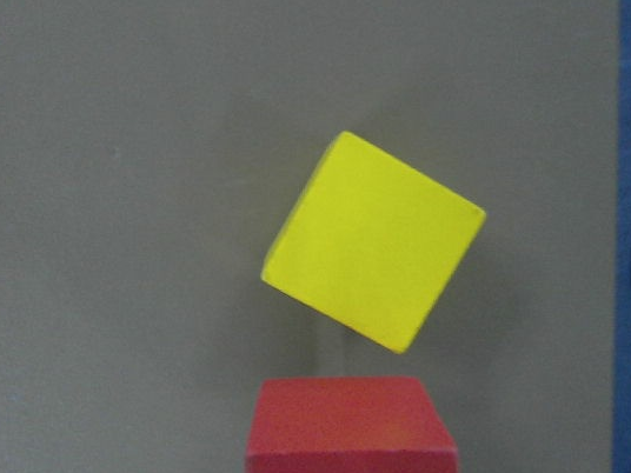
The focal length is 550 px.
How far away does the point at <466, 162> sit from the point where this was shot, in inches? Reply in plain English.
Answer:
Estimated at 8.4 inches.
What is the distance between the camera and the point at <121, 114>, in inches? Reply in plain English.
Answer:
About 8.0 inches.
How far into the scene is the point at <45, 357>, counting from the camera, in inches? Reply in plain English.
Answer:
The point at <45, 357> sits about 8.2 inches away.
